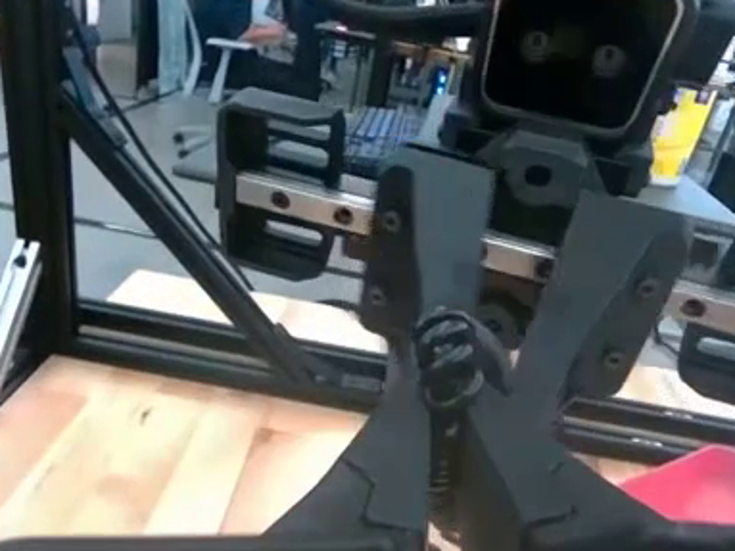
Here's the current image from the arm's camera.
Who is nearer to the camera, the point at (509, 455) or the point at (695, 133)?
Answer:
Going with the point at (509, 455).
From this vantage point, how far off is the point at (225, 379)?
Answer:
Estimated at 0.552 meters.
Is the point at (342, 436) further back in the scene than the point at (664, 169)? Answer yes or no.
Answer:
no
Determine the distance from the point at (225, 379) to the point at (695, 133).
Answer:
Roughly 0.738 meters.
Which is the far one, the point at (405, 467) or the point at (689, 429)?
Answer:
Probably the point at (689, 429).
